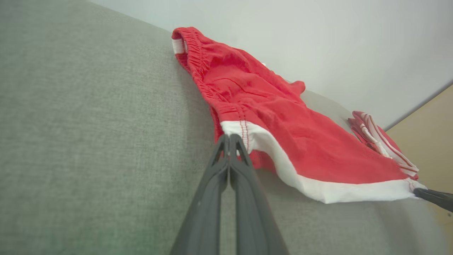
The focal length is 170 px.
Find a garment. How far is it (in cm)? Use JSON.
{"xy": [298, 143], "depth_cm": 20.4}
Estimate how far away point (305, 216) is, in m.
0.173
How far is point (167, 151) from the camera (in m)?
0.136
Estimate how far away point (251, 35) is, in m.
0.515
